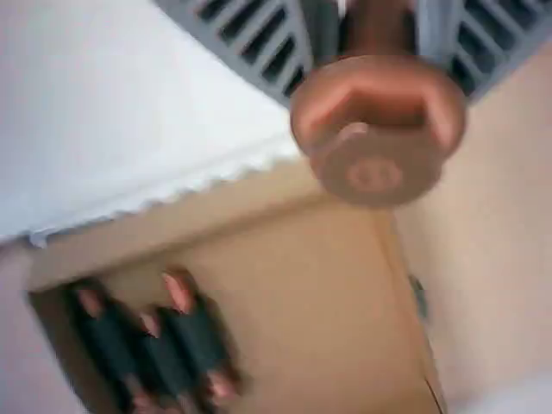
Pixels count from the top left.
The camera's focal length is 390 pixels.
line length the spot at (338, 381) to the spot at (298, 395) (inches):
1.3
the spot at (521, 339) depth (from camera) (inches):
12.7
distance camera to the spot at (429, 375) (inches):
11.8
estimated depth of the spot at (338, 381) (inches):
12.2
